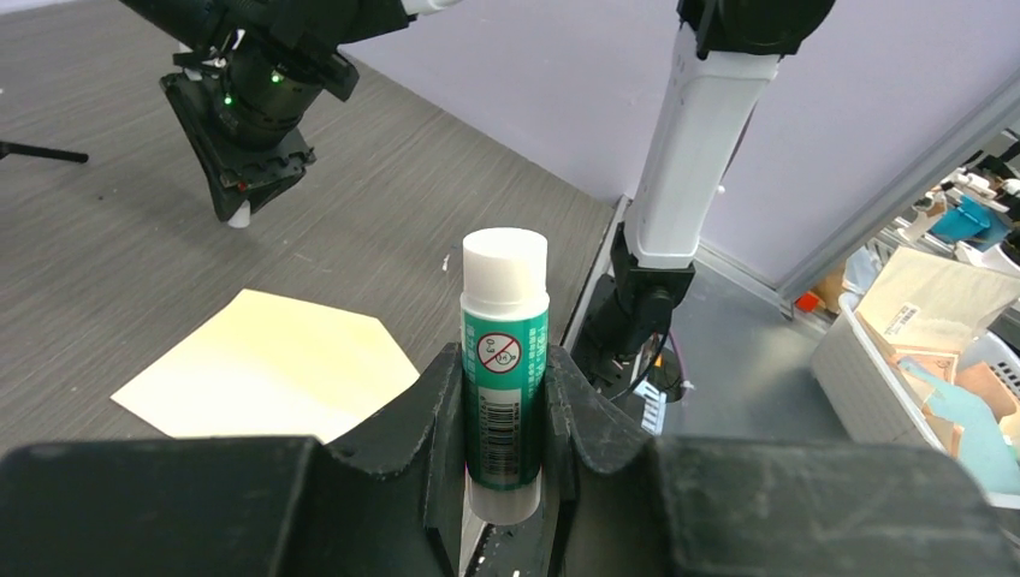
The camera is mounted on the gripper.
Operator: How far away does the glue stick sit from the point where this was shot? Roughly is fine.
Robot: 11 cm
